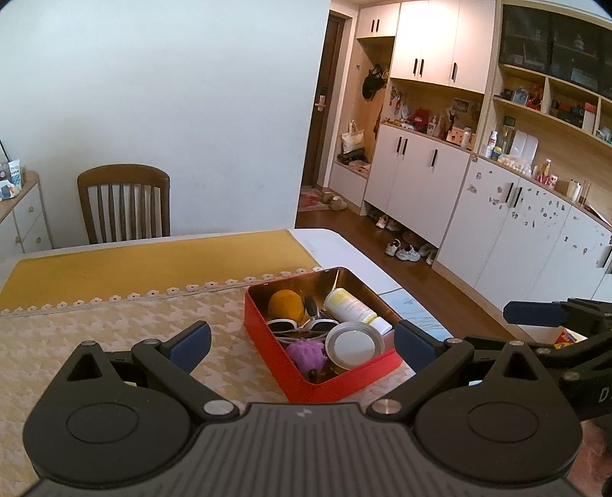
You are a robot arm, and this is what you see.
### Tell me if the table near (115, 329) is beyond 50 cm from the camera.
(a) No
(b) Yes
a

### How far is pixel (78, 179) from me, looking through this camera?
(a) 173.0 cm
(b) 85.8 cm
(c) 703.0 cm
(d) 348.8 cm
b

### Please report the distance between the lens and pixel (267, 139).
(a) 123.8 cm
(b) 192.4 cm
a

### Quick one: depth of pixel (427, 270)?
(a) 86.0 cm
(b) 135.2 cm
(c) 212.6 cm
c

